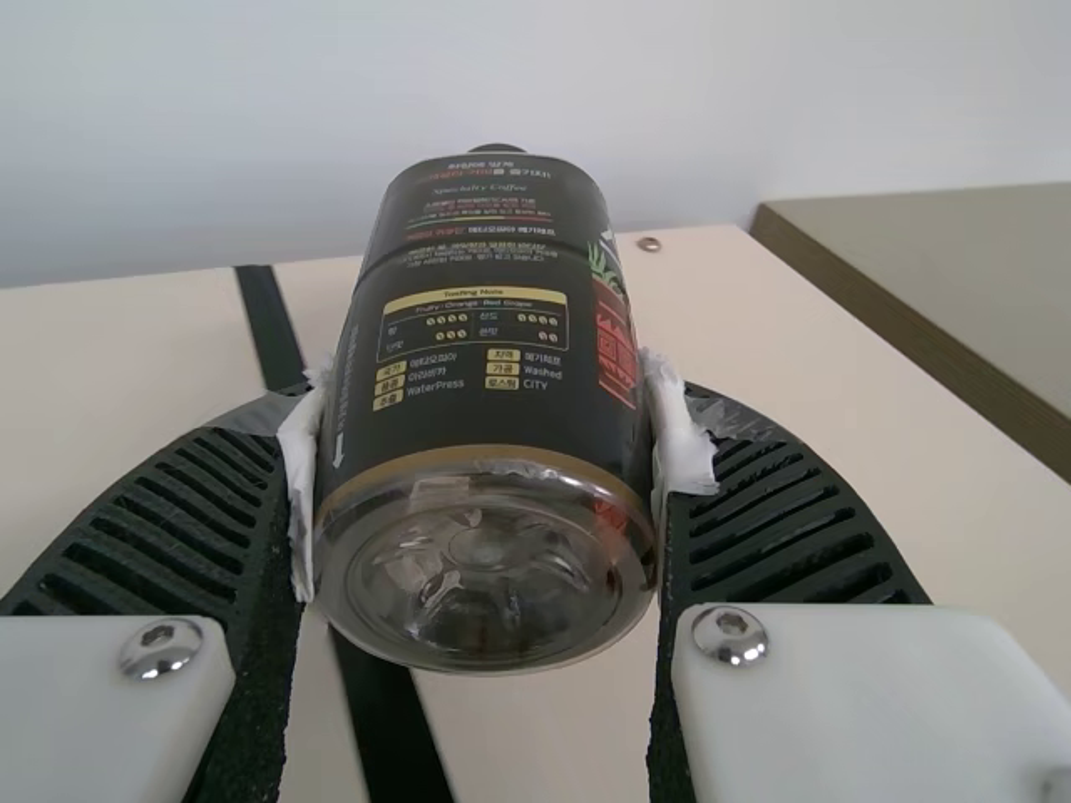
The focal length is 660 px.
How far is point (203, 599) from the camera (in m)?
0.075
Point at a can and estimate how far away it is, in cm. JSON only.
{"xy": [486, 534], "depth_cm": 9.5}
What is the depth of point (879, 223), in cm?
50.6
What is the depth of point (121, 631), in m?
0.064
